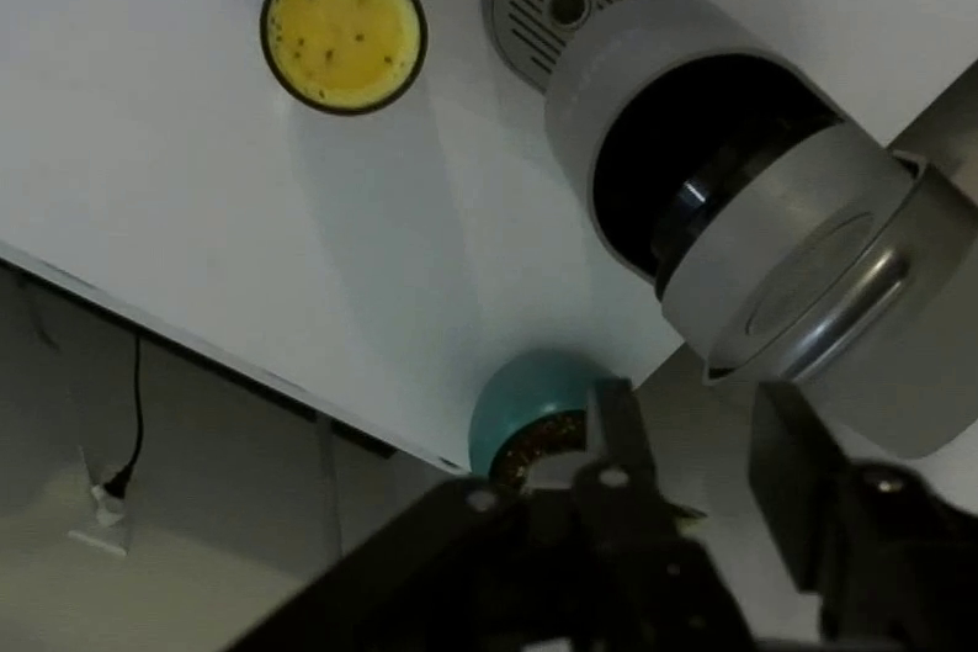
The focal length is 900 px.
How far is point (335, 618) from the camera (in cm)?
9.6
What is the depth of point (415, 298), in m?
0.732
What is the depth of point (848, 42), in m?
0.676
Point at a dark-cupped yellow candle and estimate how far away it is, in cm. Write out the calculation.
Position in the image: (341, 14)
Edge pixels: (264, 33), (425, 33)
Apparent size = 425 - 264 = 161 px
Real size: about 8.8 cm
Distance = focal length * real size / apparent size = 900 * 8.8 / 161 = 49.2 cm
